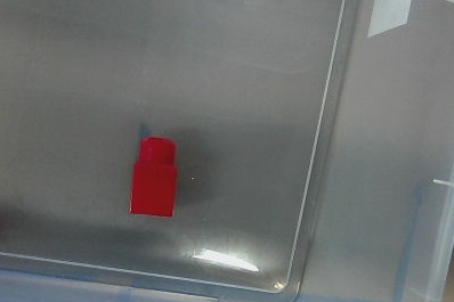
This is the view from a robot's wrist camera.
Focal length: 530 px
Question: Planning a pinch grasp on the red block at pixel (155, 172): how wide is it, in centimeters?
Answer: 3.1

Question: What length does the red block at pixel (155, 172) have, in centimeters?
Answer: 5.8

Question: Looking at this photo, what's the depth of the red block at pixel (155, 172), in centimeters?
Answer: 38.2

